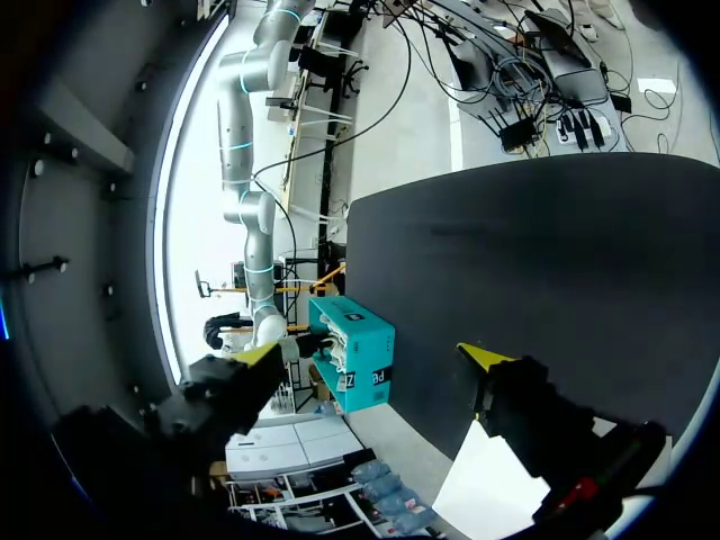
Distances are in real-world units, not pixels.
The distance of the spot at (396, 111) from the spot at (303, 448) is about 411 cm.
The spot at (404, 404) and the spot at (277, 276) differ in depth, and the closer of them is the spot at (404, 404).
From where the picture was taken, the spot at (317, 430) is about 276 cm away.
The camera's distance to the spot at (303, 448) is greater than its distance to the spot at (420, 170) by 64 cm.
